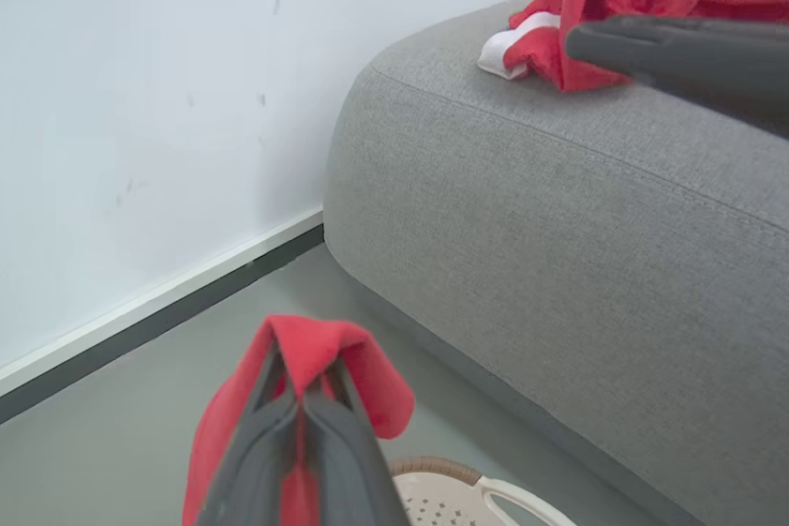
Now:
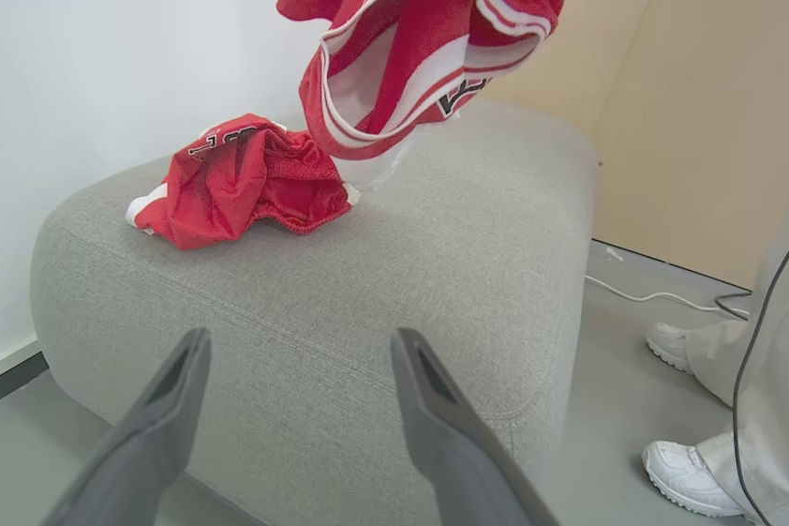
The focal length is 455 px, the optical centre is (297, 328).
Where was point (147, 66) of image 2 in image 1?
out of view
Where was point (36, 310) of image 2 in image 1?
[340, 178]
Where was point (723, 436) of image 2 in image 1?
out of view
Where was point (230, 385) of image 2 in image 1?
[613, 265]
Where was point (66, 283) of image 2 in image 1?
[391, 141]
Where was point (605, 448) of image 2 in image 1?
out of view
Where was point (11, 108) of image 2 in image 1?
out of view
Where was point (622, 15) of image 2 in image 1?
out of view
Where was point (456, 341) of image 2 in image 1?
out of view
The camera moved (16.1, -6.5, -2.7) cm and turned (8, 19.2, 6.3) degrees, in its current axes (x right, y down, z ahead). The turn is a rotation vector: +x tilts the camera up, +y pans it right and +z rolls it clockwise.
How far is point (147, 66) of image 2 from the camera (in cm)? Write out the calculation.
Match in image 1: out of view, so can't triangulate
Depth: about 66.6 cm
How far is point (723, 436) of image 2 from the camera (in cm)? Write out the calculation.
Match in image 1: out of view, so can't triangulate
Depth: about 62.9 cm
